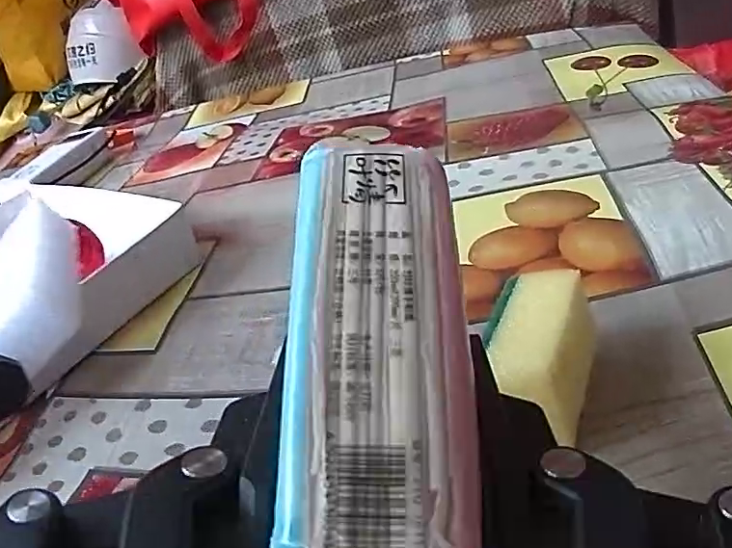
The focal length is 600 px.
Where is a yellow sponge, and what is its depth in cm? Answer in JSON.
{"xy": [543, 344], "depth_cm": 18.2}
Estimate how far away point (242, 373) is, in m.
0.27
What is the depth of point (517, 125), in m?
0.45
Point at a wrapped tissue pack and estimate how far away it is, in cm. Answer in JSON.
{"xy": [376, 364], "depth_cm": 8.0}
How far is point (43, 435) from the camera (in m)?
0.25
